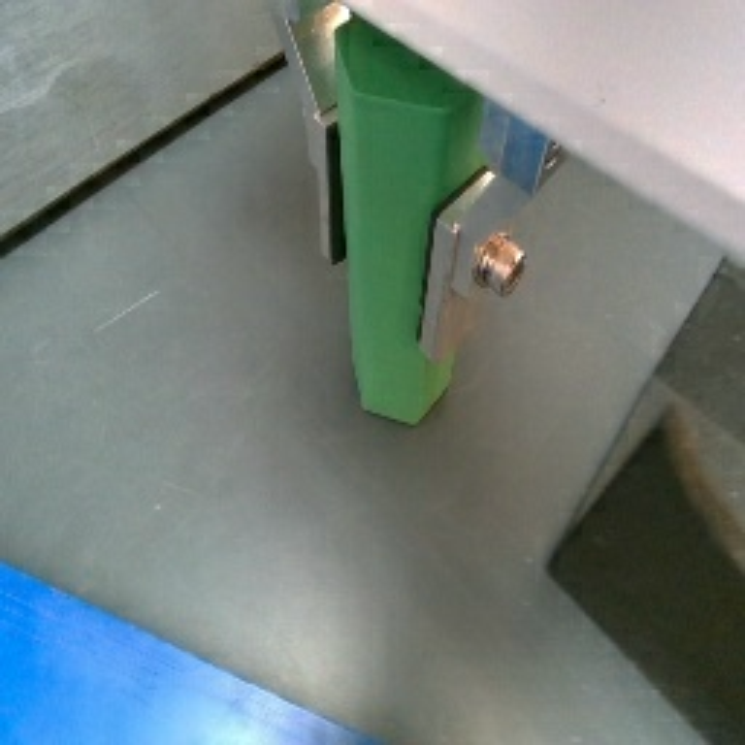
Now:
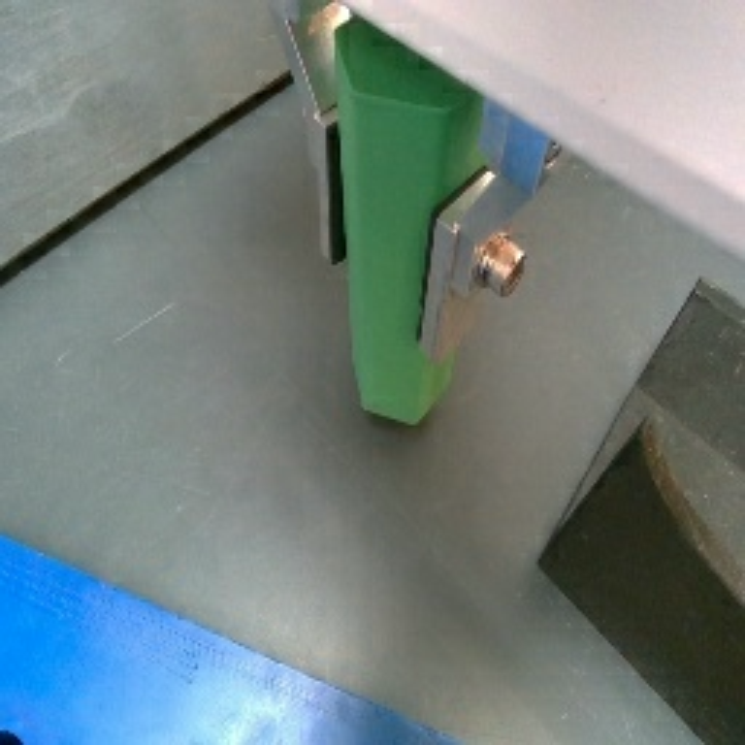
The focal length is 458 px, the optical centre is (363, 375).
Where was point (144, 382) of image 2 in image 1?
[124, 373]
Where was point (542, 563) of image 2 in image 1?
[551, 567]
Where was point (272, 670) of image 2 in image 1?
[240, 691]
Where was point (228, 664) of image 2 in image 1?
[191, 684]
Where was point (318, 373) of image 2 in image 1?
[309, 363]
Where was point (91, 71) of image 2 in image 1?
[73, 48]
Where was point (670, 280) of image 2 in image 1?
[689, 263]
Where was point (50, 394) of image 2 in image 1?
[26, 386]
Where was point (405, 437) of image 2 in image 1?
[402, 431]
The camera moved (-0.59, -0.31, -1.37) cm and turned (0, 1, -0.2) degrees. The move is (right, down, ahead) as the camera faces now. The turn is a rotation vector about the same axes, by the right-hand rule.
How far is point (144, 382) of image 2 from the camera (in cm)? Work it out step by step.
In image 1: (124, 373)
Lens distortion: small
Without the rotation = (124, 373) rotated by (0, -1, 0.2) degrees = (114, 372)
Disparity in x = 114 − 144 = -30 px
Pixels from centre = 114 − 363 = -249 px
Depth = (focal length × move right − pixels from centre × move ahead) ÷ disparity = (458 × (-0.59) − (-249) × (-1.37)) ÷ (-30) = (-270.22 − 341.13) ÷ (-30) = -611.35 ÷ (-30) = 20.4 cm
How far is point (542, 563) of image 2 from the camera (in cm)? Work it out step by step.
In image 1: (551, 567)
Lens distortion: small, but non-square pixels can throw off triangulation
Depth by eye ≈ 16.5 cm
